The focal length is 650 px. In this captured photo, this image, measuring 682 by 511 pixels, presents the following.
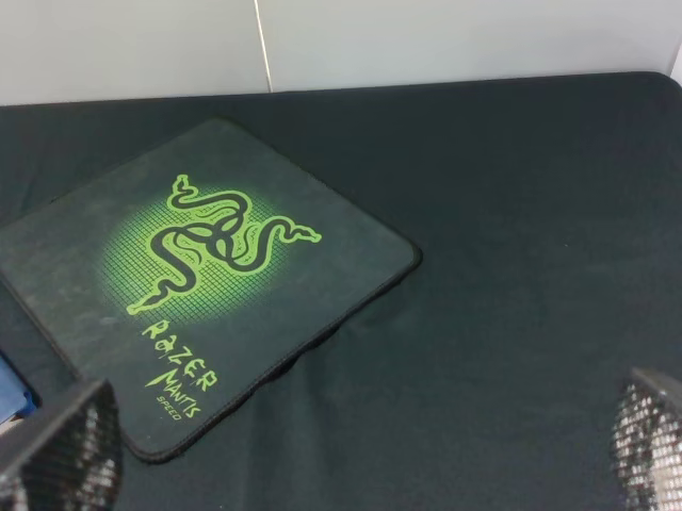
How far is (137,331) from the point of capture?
1.505 feet

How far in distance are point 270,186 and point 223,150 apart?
0.07 m

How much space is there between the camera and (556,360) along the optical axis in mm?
424

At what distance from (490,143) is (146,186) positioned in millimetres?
307

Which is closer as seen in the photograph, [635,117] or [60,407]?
[60,407]

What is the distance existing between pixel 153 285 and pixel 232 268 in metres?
0.06

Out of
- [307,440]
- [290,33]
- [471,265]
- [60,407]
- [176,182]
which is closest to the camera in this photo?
[60,407]

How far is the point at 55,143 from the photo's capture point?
622mm

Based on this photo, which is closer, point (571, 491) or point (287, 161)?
point (571, 491)

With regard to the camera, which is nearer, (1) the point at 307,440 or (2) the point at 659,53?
(1) the point at 307,440

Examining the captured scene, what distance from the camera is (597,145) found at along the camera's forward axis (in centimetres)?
57.1

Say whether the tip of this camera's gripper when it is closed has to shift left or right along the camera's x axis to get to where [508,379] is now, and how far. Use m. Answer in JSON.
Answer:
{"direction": "right", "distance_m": 0.104}

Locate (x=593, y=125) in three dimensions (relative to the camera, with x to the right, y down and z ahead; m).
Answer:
(0.226, -0.120, 0.591)

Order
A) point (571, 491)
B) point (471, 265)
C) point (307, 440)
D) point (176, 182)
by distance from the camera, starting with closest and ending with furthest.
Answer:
point (571, 491)
point (307, 440)
point (471, 265)
point (176, 182)

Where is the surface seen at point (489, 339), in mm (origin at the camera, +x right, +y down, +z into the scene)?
(99, 55, 438)

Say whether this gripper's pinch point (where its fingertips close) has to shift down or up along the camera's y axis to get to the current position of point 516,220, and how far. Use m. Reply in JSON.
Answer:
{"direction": "up", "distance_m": 0.059}

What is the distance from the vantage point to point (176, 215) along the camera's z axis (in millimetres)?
539

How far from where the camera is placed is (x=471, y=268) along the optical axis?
482 mm

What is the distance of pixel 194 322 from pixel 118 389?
0.07 m

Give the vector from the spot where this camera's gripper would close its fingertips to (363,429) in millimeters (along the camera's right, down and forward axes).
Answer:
(11, 76, 279)

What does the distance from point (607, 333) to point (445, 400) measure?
12.1 centimetres

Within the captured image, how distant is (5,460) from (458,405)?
13.43 inches

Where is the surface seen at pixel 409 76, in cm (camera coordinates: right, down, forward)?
(6.7, -18.2, 65.2)

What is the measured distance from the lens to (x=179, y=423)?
0.41 m

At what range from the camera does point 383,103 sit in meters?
0.64

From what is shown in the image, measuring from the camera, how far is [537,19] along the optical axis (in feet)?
2.00

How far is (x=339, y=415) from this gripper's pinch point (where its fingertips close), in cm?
29.4
